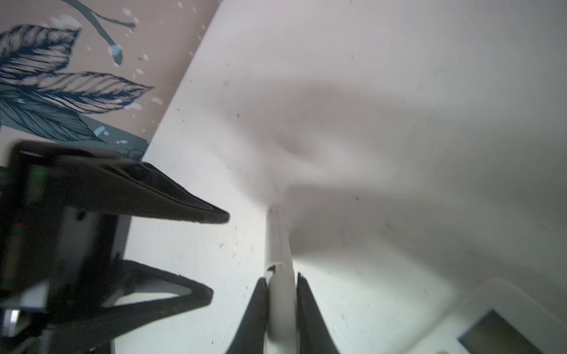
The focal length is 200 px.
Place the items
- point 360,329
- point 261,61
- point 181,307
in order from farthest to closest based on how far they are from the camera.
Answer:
point 261,61 > point 360,329 > point 181,307

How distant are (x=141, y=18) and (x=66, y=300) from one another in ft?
2.030

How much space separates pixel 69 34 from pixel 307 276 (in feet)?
2.169

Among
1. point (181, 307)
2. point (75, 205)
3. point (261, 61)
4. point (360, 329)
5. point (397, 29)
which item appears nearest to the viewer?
point (75, 205)

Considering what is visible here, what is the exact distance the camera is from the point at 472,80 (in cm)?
15.5

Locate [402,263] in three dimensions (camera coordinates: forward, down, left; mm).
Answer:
(147, 62, -88)

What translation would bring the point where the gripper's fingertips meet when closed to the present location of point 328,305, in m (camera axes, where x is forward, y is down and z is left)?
(0.071, 0.052, -0.039)

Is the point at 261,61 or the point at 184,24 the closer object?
the point at 261,61

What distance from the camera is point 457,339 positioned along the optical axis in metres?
0.113

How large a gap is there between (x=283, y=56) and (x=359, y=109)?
0.166 metres

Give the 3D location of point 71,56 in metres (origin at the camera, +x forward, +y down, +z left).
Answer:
(0.444, -0.247, 0.474)

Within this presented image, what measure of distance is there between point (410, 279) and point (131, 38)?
70.3cm

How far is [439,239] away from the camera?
0.140 m

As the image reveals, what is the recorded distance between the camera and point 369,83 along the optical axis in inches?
8.14

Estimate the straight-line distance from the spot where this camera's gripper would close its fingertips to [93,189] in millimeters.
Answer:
102

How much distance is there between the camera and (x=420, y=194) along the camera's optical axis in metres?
0.154

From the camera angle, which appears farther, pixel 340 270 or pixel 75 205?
pixel 340 270

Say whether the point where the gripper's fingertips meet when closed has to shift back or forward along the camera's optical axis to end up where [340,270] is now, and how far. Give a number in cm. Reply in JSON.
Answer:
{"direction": "forward", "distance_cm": 7.3}

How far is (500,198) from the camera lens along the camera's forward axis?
12.8 centimetres

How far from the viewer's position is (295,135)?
24.6cm

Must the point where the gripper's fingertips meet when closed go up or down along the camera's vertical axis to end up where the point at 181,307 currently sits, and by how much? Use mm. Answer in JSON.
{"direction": "down", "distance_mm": 29}

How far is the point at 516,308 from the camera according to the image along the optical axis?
10.4 cm

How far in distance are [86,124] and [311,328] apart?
2.258ft

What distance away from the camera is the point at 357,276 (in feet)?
0.526

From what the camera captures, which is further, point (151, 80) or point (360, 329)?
point (151, 80)

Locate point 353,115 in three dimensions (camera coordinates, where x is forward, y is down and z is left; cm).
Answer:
(20.7, -5.7, -7.3)

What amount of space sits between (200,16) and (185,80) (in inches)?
7.68
